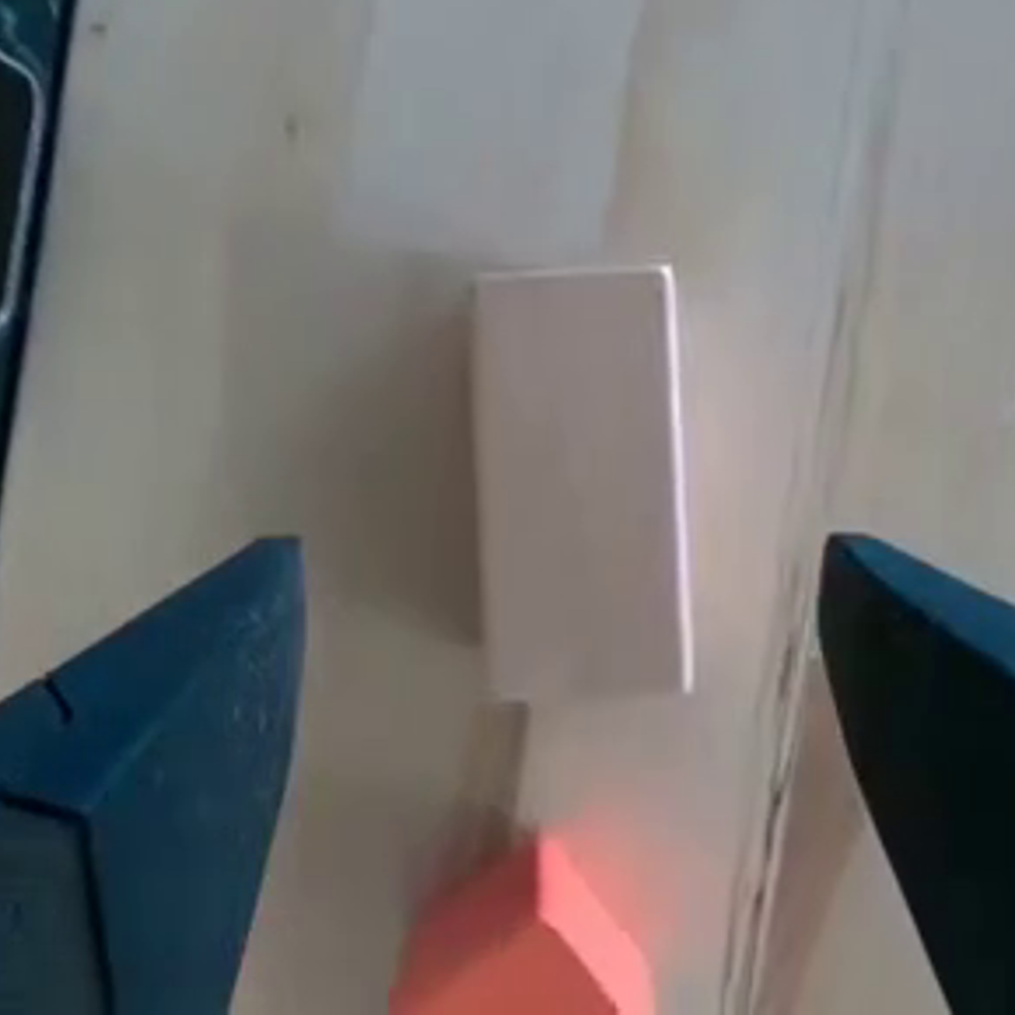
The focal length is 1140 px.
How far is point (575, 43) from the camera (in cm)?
18.9
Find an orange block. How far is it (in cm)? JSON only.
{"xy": [519, 950], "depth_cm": 15.9}
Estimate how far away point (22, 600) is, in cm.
19.1
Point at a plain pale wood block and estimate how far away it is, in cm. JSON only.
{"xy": [579, 488], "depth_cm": 16.5}
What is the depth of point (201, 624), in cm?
8.4
